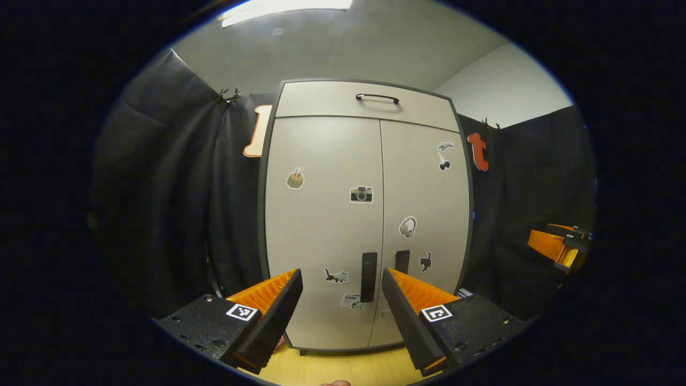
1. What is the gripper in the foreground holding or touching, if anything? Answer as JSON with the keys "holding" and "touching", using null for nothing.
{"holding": null, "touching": null}
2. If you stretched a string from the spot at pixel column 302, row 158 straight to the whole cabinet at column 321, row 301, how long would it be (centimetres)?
36.0 centimetres.
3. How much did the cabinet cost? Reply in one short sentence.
I can't tell the cabinet's price from the photo.
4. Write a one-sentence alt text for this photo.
A fisheye view from a gripper facing a light-coloured cabinet decorated with stickers, with dark curtains on both sides.
